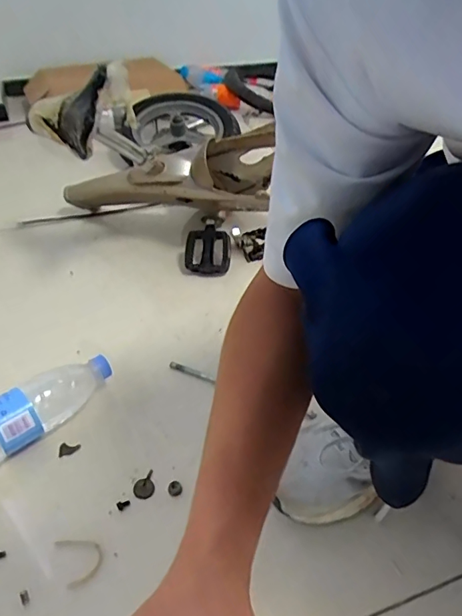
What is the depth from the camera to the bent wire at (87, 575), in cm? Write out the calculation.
Edges: (54, 545), (100, 545)
Real size across the view: about 4.6 cm
Size in pixels = 100 - 54 = 46 px
Focal length: about 480 px
Distance = focal length * real size / size in pixels = 480 * 4.6 / 46 = 48.0 cm
